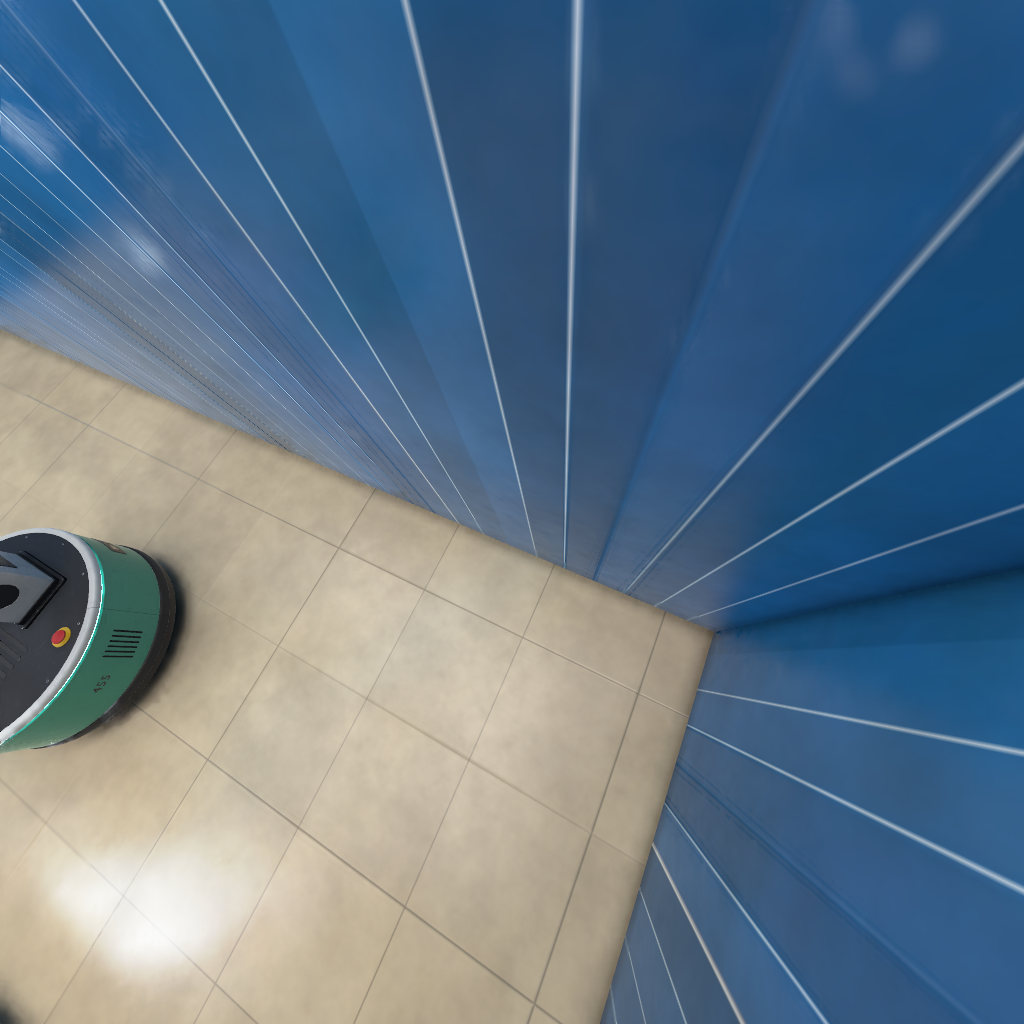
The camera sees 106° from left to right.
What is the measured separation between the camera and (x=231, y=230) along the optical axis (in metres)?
0.407

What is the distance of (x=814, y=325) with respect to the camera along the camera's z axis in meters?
0.238

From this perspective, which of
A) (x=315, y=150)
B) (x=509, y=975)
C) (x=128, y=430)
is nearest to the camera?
(x=315, y=150)

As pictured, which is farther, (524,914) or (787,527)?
(524,914)

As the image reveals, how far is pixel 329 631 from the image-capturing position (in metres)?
1.162

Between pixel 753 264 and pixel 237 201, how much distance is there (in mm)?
447

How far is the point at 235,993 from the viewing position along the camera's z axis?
34.79 inches

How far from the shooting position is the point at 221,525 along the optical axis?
1342mm

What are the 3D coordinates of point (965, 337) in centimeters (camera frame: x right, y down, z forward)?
(24.6, -9.4, 21.0)

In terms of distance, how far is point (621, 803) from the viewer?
926 millimetres

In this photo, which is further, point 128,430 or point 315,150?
point 128,430

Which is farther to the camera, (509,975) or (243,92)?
(509,975)

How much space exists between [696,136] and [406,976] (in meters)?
1.422

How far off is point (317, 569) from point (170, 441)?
0.886m

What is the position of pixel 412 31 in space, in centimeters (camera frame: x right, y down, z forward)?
(-5.1, -24.4, 19.7)

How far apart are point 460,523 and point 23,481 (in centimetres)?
179.3

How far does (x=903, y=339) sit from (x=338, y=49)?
36.2 cm

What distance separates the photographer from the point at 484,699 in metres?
1.044

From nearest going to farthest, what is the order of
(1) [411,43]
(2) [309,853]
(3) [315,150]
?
(1) [411,43]
(3) [315,150]
(2) [309,853]

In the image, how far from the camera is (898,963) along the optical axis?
317 millimetres

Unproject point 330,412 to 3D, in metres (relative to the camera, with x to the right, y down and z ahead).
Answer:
(-0.377, -0.207, 0.804)

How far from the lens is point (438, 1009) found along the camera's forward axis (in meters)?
0.834

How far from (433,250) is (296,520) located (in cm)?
122.6
